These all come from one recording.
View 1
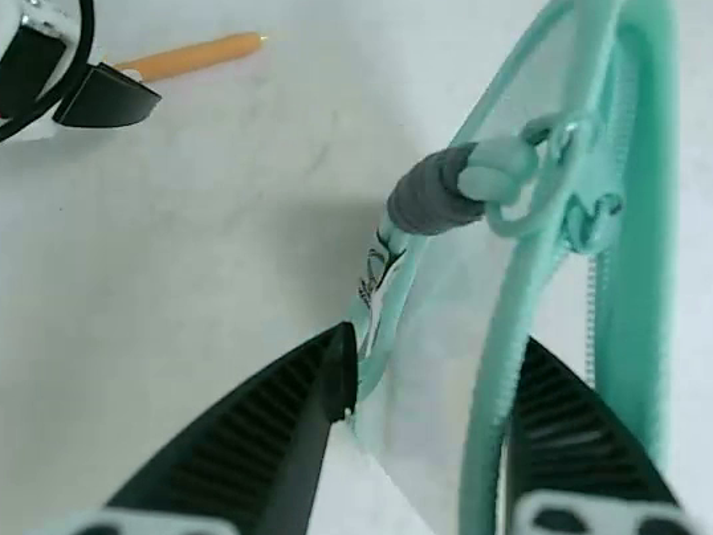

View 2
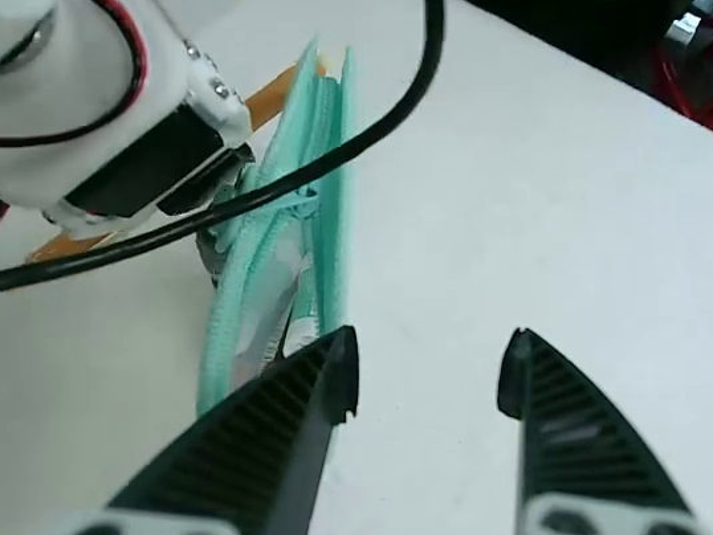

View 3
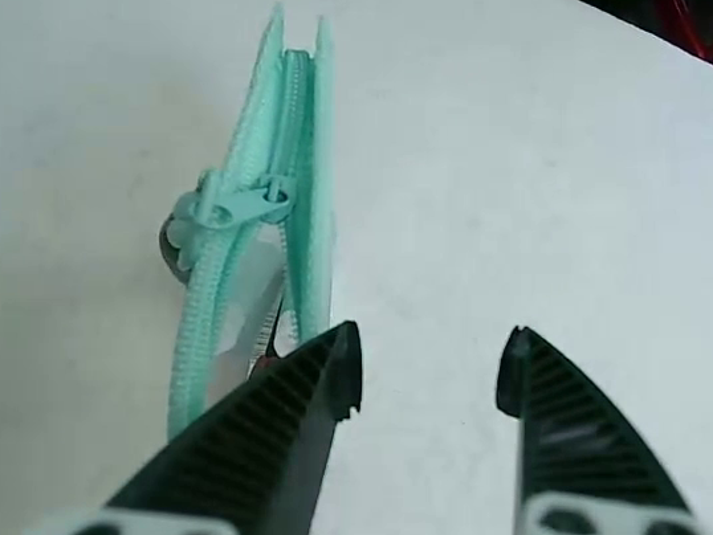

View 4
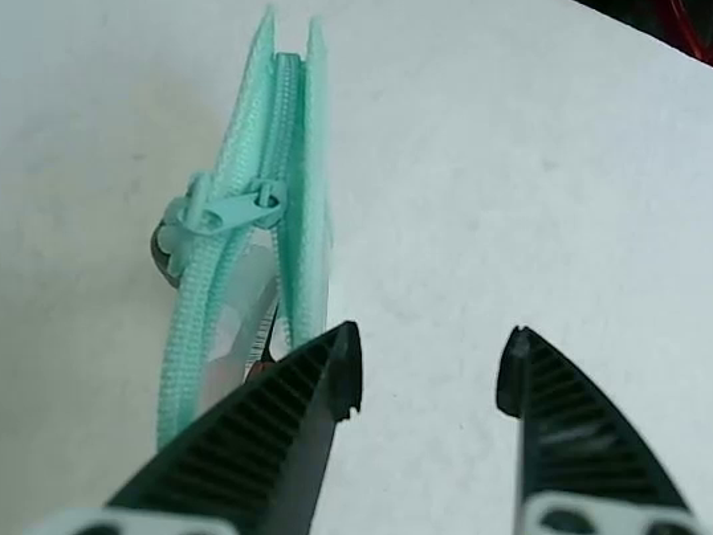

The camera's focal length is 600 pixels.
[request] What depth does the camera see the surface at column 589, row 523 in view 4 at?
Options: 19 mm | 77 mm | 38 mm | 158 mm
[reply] 77 mm
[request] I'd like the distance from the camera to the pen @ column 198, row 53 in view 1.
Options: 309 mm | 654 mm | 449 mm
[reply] 309 mm
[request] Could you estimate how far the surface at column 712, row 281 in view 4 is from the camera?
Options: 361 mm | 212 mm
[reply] 361 mm
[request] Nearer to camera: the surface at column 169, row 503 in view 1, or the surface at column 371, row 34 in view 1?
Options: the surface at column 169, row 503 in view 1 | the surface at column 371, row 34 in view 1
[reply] the surface at column 169, row 503 in view 1
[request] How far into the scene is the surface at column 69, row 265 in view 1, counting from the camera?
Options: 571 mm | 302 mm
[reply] 302 mm
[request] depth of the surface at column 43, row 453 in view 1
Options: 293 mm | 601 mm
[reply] 293 mm
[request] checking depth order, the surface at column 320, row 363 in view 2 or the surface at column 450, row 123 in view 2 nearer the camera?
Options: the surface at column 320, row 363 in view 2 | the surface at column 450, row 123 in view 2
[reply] the surface at column 320, row 363 in view 2
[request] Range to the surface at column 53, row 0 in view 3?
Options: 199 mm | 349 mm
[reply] 349 mm
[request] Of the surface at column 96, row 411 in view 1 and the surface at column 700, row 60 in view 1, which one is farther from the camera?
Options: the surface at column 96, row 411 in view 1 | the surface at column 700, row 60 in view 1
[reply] the surface at column 700, row 60 in view 1
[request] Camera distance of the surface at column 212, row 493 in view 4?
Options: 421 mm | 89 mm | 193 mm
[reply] 89 mm
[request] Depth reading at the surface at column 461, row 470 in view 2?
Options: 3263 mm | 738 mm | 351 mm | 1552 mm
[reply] 351 mm
